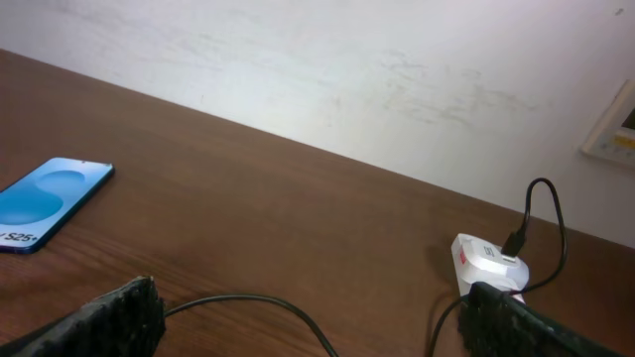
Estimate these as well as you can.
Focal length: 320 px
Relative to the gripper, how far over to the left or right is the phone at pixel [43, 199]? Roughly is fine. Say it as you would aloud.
Two hundred eighty-four millimetres to the left
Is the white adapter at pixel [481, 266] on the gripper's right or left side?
Right
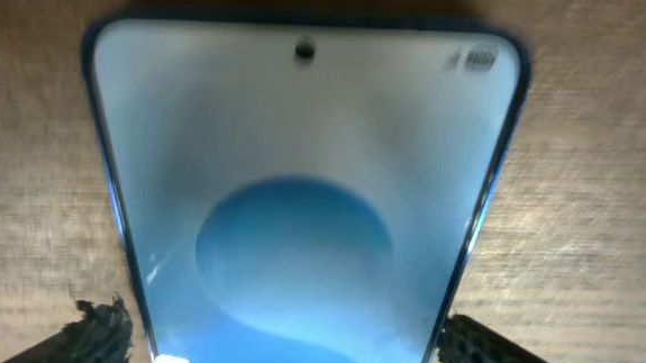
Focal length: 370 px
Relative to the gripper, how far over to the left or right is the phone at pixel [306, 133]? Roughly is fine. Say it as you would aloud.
Four millimetres to the right
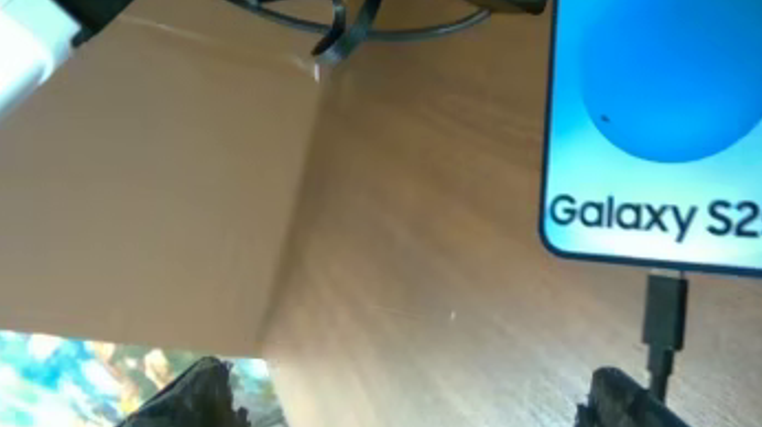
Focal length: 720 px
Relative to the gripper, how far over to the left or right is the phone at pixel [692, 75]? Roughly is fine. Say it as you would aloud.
Seventy millimetres to the right
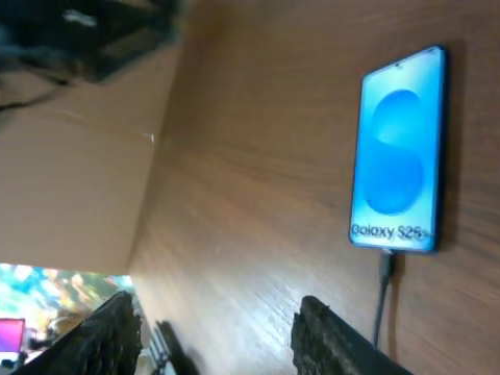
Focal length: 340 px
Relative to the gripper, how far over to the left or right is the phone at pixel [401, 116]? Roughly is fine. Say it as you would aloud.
One hundred forty-six millimetres to the right
